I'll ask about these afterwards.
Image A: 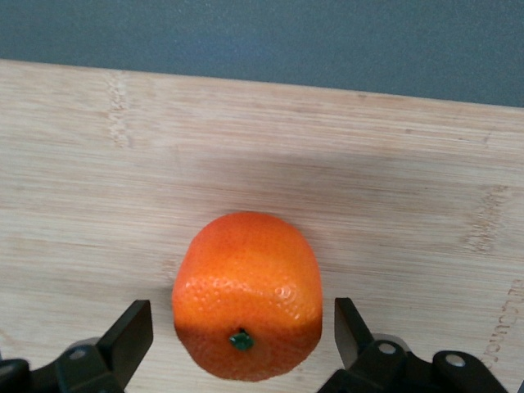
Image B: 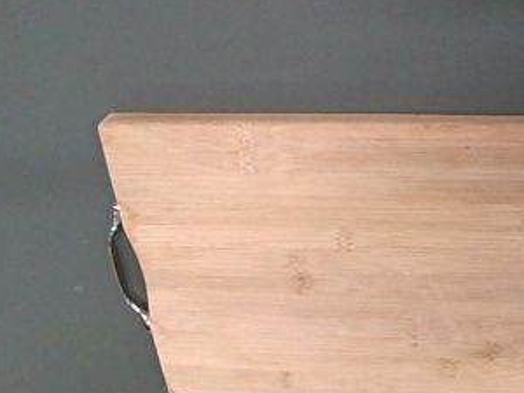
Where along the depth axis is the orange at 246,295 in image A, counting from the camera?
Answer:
11.7 cm.
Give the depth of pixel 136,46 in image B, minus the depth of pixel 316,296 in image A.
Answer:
29.0 cm.
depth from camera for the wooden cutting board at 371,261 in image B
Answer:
44.4 cm.
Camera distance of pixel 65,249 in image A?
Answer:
17.6 cm.
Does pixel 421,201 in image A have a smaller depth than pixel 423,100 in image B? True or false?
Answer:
True.
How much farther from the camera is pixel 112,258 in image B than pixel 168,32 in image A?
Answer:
35.6 cm.
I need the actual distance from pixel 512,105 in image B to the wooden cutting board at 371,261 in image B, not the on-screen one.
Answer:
13.7 cm.
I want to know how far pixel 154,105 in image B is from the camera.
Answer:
43.7 cm.
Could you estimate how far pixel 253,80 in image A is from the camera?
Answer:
15.3 cm.
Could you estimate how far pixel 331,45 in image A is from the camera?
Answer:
14.6 cm.
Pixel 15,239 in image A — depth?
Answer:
17.5 cm.
